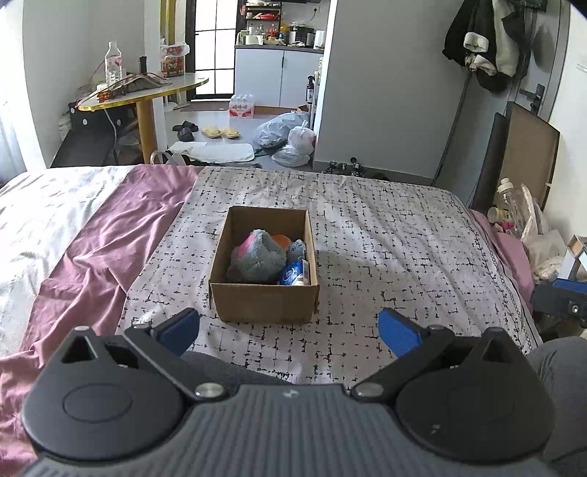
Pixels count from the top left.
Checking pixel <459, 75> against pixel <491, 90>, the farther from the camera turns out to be pixel <459, 75>.
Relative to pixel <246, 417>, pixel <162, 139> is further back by 171.4 centimeters.
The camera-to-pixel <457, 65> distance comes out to 119.2 centimeters.
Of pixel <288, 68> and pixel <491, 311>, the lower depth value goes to pixel <491, 311>.
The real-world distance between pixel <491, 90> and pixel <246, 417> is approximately 166.5 centimeters.
